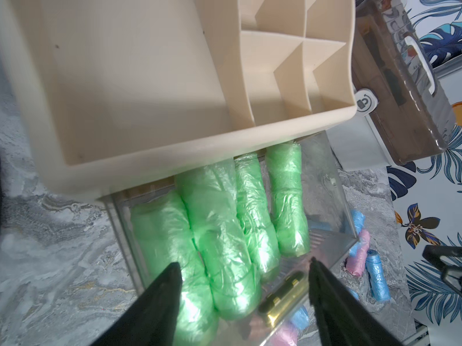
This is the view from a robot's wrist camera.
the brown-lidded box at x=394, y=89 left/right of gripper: Right
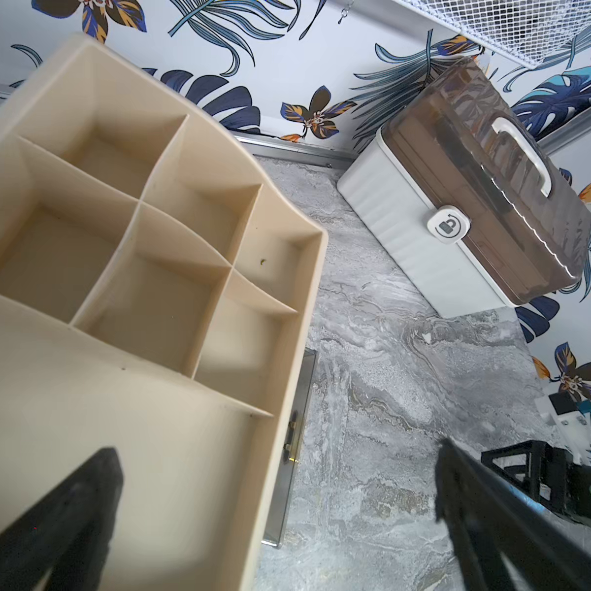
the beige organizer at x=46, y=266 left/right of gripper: Left
